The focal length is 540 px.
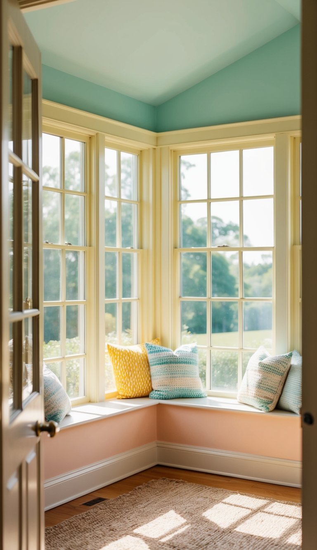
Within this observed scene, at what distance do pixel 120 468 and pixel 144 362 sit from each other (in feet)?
2.78

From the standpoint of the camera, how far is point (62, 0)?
199 cm

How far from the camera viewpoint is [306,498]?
161cm

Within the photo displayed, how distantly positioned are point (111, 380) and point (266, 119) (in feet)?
7.94

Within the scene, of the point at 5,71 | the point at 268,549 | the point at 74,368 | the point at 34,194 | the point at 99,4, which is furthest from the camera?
the point at 74,368

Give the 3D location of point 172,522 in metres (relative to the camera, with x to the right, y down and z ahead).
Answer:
(0.08, 1.47, 3.21)

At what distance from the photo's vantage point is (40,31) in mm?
3494

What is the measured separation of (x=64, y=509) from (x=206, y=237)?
238cm

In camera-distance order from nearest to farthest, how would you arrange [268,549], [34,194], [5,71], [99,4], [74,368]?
[5,71] < [34,194] < [268,549] < [99,4] < [74,368]

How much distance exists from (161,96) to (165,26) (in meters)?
0.83

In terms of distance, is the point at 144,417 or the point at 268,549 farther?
the point at 144,417

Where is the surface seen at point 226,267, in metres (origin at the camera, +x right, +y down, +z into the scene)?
(0.57, -0.07, 4.51)

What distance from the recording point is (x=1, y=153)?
1318 mm

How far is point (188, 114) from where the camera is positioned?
4.63 metres

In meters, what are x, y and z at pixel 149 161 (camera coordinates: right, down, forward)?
(-0.08, -0.99, 4.72)

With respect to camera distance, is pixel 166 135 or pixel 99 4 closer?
pixel 99 4

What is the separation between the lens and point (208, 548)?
2.90 metres

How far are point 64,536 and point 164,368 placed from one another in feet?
5.24

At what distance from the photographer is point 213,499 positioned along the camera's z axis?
139 inches

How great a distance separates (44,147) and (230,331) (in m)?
2.06

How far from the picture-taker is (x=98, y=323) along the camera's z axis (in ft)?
13.6

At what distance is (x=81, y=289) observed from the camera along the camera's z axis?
4.15 metres

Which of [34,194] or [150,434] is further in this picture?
[150,434]
